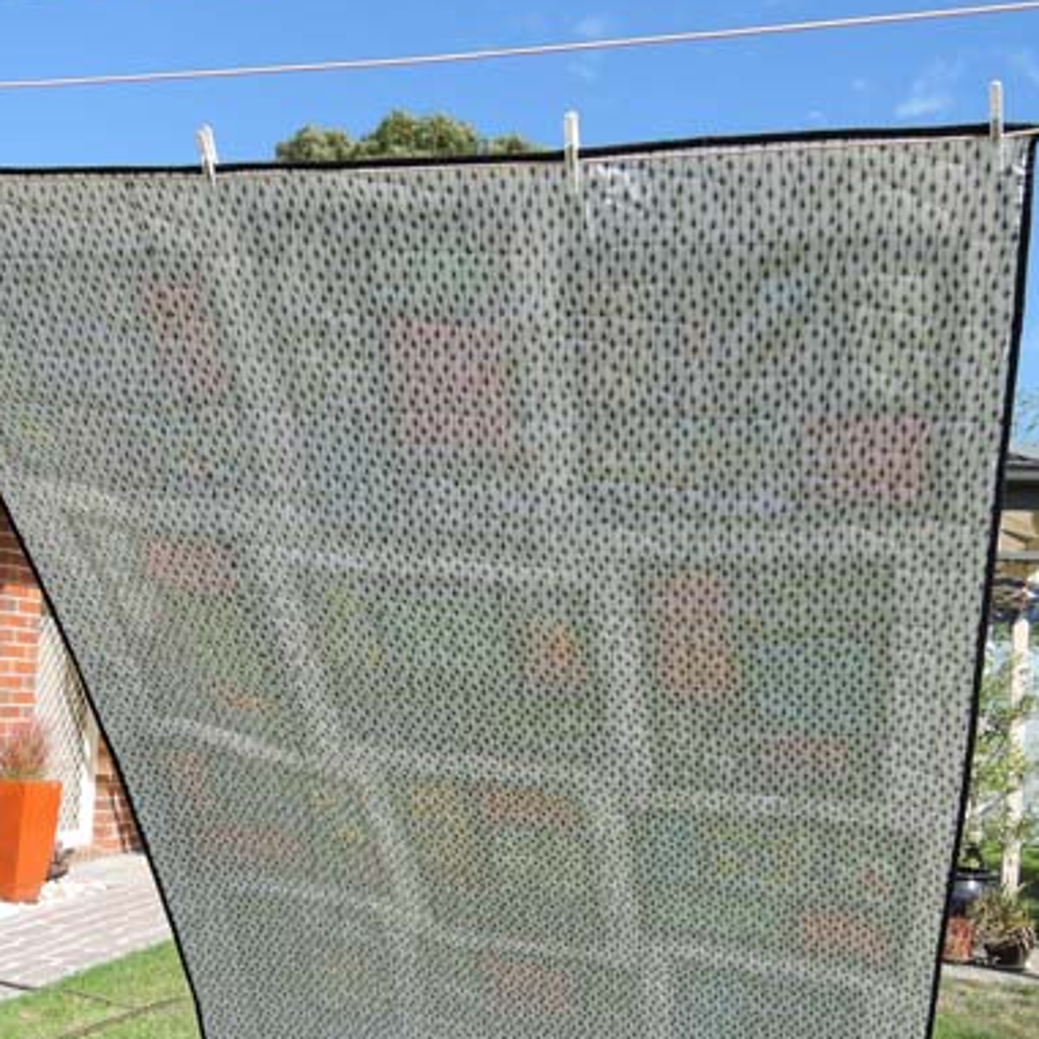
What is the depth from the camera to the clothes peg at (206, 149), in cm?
140.1
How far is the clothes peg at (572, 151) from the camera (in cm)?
129.1
